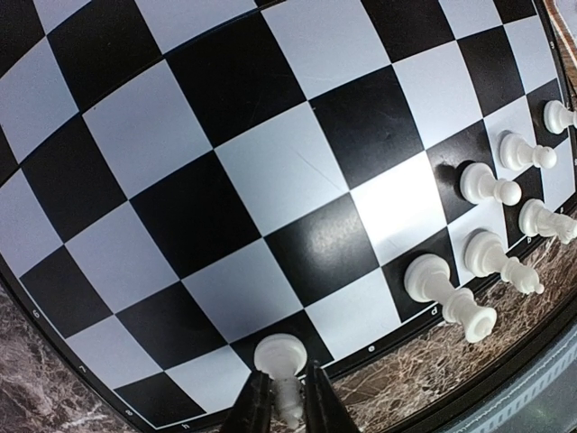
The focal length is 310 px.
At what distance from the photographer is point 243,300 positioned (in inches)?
4.10

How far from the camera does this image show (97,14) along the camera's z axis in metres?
0.07

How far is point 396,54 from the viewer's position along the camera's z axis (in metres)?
0.09

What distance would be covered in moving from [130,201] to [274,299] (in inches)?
2.31

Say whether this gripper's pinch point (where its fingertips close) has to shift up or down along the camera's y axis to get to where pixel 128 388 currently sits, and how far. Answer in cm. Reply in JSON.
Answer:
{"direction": "down", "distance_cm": 2.1}

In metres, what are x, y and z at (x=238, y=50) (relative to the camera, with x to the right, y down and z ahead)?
(-0.012, -0.049, 0.081)

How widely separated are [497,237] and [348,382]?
103 mm

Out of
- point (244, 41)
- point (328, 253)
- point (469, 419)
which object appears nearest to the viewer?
point (244, 41)

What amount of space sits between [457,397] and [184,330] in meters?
0.20

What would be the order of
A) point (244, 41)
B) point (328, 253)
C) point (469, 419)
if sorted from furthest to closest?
point (469, 419) > point (328, 253) > point (244, 41)

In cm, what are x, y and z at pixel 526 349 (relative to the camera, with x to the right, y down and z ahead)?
(19.2, 10.3, 17.3)

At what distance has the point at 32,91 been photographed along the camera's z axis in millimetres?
73

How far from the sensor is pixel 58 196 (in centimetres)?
8.5

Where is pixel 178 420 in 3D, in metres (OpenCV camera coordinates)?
(-0.049, 0.096, 0.120)

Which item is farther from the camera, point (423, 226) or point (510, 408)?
point (510, 408)

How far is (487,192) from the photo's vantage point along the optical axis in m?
0.09

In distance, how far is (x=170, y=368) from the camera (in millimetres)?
109

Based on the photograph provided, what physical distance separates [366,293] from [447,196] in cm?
4.8

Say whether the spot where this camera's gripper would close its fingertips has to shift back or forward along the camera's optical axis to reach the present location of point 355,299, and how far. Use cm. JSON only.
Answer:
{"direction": "forward", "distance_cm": 1.8}

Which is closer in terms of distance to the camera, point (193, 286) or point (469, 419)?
point (193, 286)

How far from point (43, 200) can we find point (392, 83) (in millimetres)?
123

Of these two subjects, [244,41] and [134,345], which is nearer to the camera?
[244,41]

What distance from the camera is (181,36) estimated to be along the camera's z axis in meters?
0.08

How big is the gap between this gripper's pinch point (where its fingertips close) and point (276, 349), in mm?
15

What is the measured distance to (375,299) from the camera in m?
0.11

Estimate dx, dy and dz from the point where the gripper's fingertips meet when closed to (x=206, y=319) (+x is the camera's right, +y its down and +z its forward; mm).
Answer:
(-29, -18, 12)

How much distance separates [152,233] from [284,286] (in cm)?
4.7
